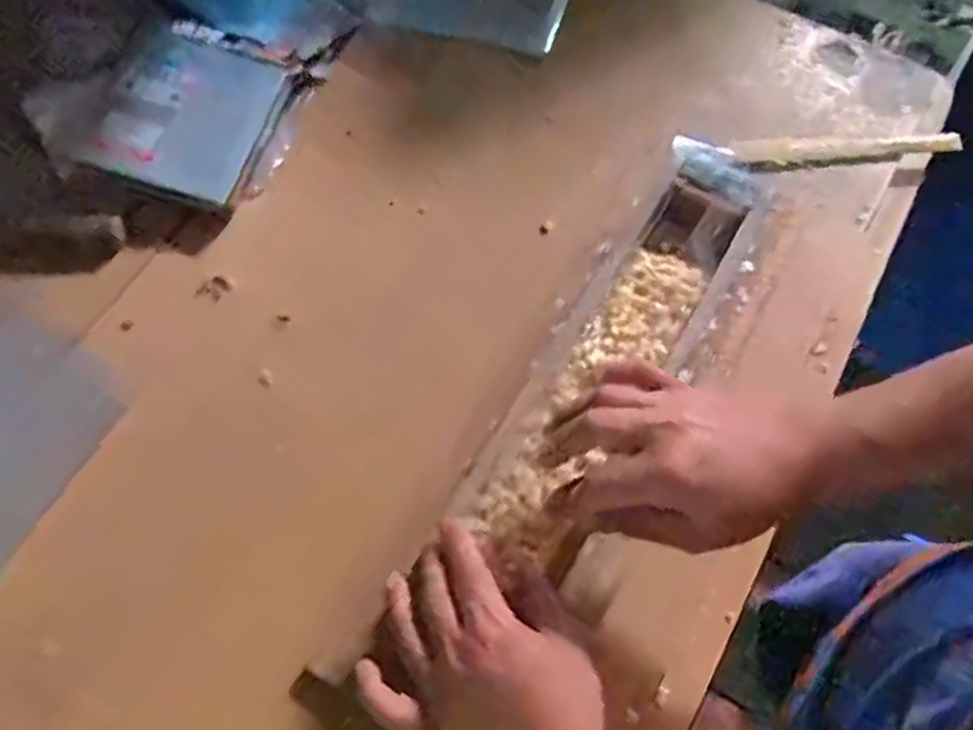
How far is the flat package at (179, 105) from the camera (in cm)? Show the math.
Edges: (106, 81), (272, 146)
Actual size: about 15.4 cm
Size in the image = sqrt((272 - 106)^2 + (146 - 81)^2) = 178 px
Focal length: about 740 px
Depth = focal length * actual size / size in the image = 740 * 15.4 / 178 = 64.0 cm
